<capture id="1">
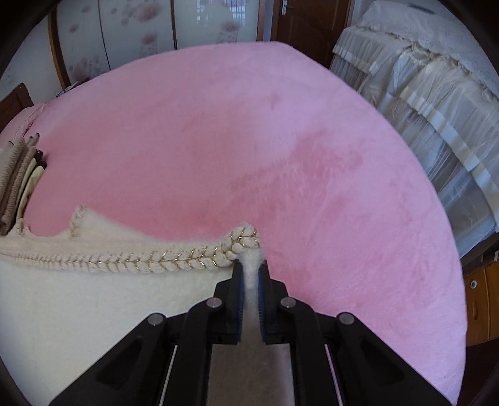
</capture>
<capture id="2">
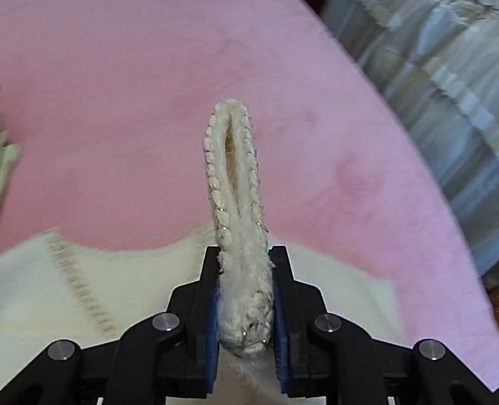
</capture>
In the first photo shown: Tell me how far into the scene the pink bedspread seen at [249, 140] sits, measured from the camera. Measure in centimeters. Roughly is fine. 21
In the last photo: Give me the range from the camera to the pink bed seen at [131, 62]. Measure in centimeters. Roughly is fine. 60
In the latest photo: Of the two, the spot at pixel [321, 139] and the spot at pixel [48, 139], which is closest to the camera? spot at pixel [48, 139]
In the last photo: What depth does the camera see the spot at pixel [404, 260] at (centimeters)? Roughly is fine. 49
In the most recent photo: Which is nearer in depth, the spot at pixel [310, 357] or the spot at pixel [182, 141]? spot at pixel [310, 357]
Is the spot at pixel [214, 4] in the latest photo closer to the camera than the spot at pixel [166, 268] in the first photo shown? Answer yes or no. No
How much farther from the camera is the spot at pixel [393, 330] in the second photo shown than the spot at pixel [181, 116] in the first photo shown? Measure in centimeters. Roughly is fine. 16
